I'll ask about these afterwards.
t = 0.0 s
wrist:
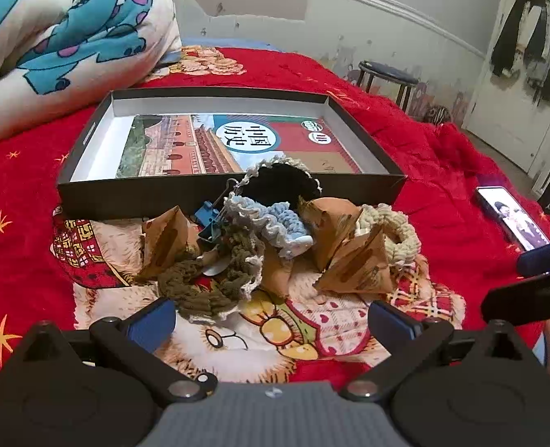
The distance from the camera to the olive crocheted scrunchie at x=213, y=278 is 196 mm.
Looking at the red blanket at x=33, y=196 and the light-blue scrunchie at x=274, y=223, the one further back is the red blanket.
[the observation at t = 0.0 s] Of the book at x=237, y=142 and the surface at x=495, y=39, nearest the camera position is the book at x=237, y=142.
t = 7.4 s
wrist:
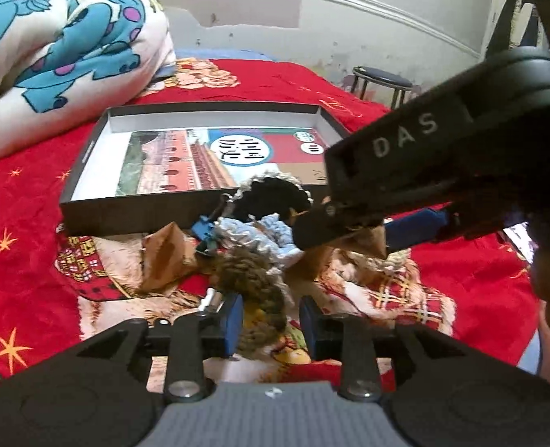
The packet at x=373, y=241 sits 170 mm from the camera.
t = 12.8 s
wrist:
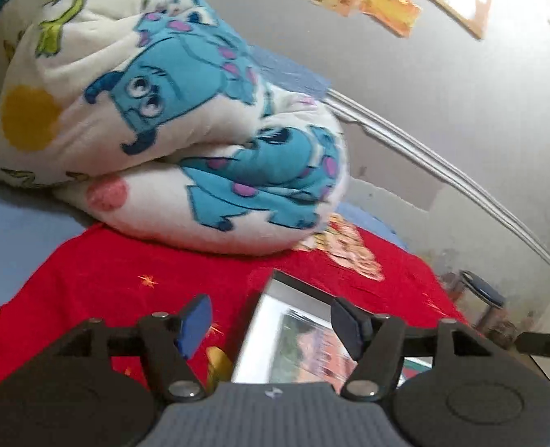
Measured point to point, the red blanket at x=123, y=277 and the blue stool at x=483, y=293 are 1400 mm apart.
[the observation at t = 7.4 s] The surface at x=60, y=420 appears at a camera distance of 39 mm.
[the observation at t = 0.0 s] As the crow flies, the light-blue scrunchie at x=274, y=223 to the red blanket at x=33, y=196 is 237 mm.
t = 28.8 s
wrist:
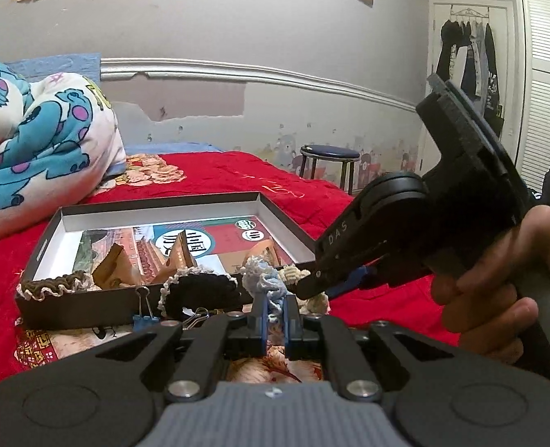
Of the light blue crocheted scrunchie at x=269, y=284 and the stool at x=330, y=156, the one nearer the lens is the light blue crocheted scrunchie.
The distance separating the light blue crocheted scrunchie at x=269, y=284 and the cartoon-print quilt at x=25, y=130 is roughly 498 mm.
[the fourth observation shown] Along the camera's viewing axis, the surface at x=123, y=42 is 989 mm out.
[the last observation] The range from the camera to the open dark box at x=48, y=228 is 314 mm.
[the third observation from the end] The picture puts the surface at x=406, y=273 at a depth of 242 mm.
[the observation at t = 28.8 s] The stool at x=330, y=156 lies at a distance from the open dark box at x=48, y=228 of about 1252 mm.
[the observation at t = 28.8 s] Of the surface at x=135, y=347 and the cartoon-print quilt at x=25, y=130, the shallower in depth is the surface at x=135, y=347.
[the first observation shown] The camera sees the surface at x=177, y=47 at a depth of 588 mm.
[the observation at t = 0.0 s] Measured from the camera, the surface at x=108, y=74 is 372 mm away.
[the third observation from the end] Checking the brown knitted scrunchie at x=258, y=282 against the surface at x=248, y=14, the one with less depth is the brown knitted scrunchie at x=258, y=282.
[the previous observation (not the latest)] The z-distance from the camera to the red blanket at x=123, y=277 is 289 mm.
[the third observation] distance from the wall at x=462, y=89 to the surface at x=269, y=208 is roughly 1293 mm
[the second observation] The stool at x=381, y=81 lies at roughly 1208 mm from the camera.
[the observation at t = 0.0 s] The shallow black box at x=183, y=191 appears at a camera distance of 232 mm.
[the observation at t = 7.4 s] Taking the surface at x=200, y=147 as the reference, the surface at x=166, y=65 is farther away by 227 mm.
